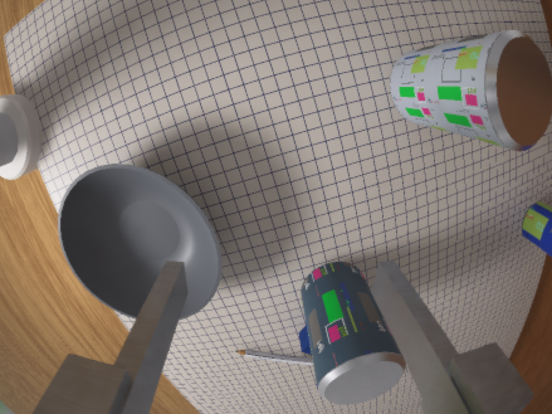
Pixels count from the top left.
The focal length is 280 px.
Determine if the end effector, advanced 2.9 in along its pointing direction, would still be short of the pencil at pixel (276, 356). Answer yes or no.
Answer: yes
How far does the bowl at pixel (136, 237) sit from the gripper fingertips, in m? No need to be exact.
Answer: 0.19 m
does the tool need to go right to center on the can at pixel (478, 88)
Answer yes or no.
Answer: yes
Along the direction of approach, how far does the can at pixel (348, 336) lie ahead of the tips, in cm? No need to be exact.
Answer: 4 cm
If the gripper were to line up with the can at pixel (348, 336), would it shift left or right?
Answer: right
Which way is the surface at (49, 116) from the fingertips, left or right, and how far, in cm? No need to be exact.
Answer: 21 cm left
